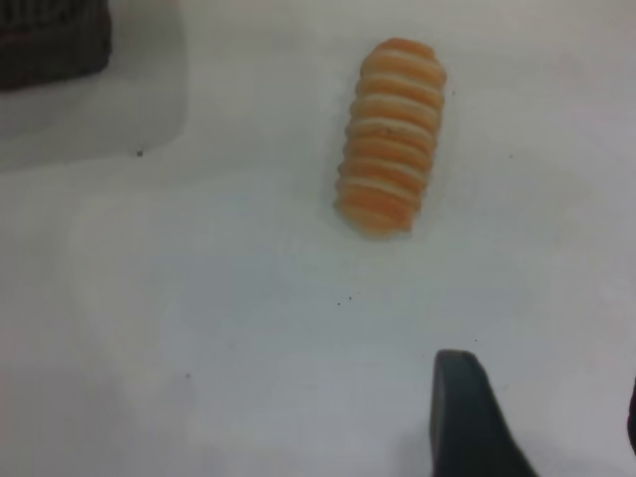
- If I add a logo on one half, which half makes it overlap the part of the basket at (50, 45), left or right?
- left
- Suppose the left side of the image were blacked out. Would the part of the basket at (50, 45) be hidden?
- yes
